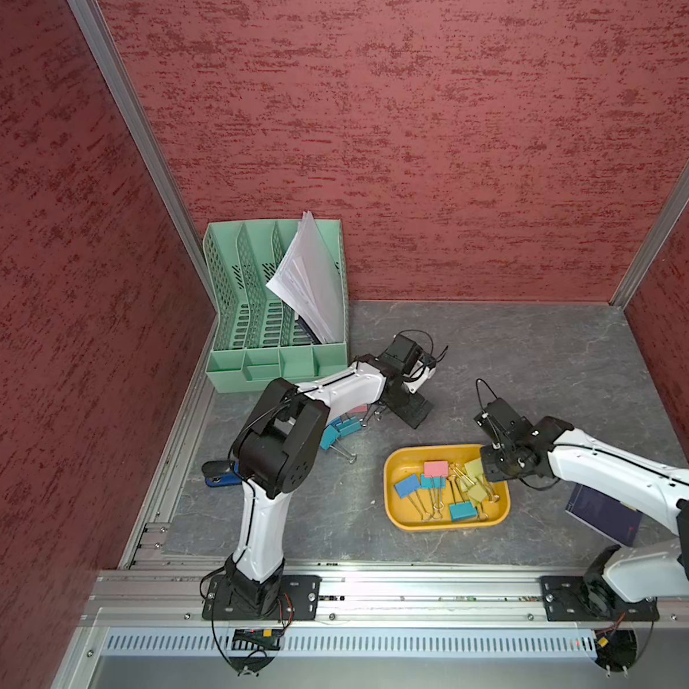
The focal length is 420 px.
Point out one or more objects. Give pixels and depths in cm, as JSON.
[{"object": "green plastic file organizer", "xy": [258, 333], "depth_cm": 113.4}, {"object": "white paper stack", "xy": [308, 277], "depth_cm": 95.7}]
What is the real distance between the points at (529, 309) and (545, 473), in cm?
69.4
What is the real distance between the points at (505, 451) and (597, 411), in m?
0.416
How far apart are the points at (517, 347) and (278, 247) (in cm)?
68.3
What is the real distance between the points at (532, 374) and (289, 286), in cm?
64.6
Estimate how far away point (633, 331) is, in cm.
117.3
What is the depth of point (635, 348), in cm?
113.8
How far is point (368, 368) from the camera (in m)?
0.709
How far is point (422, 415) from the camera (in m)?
0.891
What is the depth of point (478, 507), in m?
0.856
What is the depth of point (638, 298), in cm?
118.2
